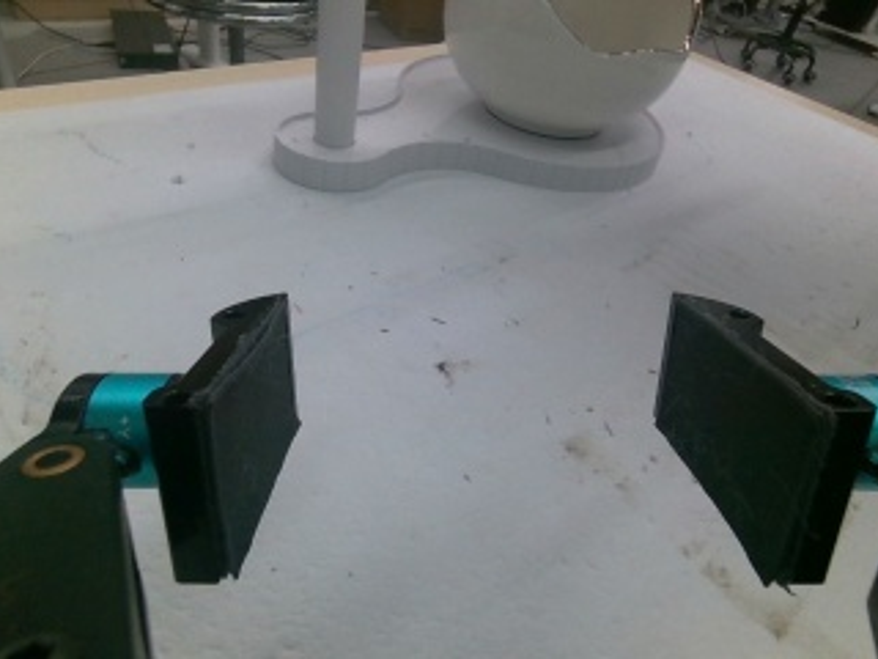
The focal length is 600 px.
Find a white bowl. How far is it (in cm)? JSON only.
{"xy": [569, 61], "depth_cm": 28.7}
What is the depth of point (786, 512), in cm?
7.8
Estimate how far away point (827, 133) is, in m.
0.482
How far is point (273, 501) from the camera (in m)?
0.159
